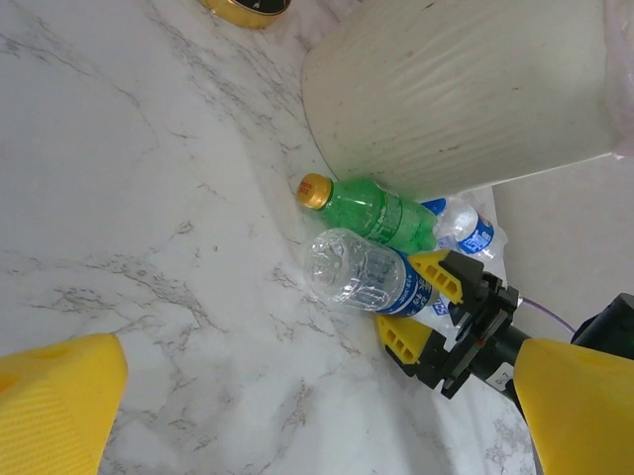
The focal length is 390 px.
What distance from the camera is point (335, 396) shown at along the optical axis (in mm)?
333

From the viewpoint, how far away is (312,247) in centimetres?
34.3

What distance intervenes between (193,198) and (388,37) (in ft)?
0.68

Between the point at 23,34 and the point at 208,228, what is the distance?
156 mm

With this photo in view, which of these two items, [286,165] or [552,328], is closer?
[286,165]

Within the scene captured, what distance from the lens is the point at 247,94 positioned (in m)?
0.35

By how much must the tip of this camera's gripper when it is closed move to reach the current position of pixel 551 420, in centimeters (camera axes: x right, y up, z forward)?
(4.9, -0.9, -1.4)

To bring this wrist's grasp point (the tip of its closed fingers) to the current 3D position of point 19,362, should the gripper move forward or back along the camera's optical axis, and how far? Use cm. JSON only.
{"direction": "back", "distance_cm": 1.9}

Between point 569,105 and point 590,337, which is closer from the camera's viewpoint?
point 569,105

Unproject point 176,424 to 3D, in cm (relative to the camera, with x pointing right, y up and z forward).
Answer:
(-8.4, -11.4, 23.2)

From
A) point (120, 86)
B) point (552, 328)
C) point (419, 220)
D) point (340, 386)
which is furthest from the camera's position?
point (552, 328)

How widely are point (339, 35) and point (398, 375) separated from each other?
0.35m

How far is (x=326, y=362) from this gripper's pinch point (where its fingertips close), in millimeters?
253

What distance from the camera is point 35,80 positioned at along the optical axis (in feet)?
0.73

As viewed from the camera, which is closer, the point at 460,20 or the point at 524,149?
the point at 460,20

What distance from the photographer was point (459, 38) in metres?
0.28

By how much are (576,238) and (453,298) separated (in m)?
0.54

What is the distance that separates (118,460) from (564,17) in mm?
366

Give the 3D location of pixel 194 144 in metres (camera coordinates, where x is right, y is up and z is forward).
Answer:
(-0.091, 0.069, 0.292)

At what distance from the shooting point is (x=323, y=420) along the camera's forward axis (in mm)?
316

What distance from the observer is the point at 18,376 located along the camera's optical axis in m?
0.07

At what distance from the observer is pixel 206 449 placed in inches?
9.49

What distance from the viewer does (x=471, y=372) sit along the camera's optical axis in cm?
33.6

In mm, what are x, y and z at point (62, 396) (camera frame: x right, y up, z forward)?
(-49, -31, 74)

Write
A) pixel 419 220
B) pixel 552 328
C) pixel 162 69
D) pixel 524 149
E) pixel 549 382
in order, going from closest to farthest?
1. pixel 549 382
2. pixel 162 69
3. pixel 524 149
4. pixel 419 220
5. pixel 552 328

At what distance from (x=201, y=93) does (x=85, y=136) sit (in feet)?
0.34

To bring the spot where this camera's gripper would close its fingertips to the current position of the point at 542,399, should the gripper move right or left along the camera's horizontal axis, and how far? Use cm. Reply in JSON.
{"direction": "right", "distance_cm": 4.9}
